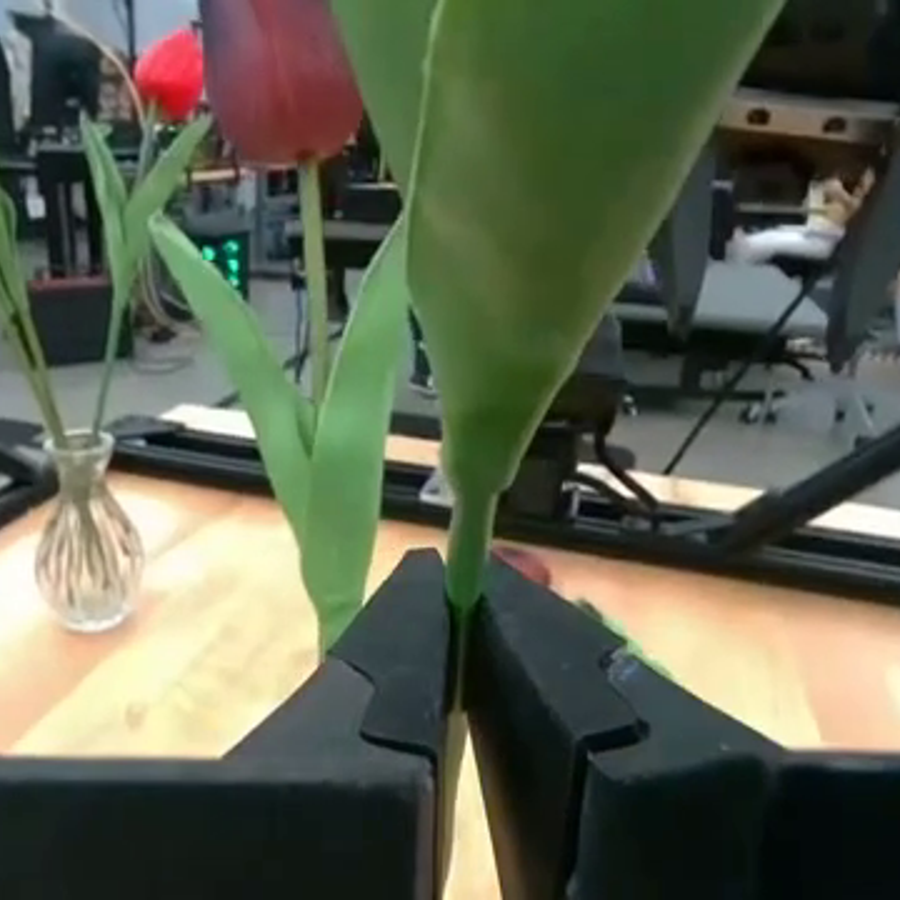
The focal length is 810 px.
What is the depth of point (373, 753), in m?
0.059
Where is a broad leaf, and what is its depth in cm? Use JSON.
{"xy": [353, 413], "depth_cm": 18.1}
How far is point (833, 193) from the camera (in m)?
0.248
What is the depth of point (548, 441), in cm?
59.1
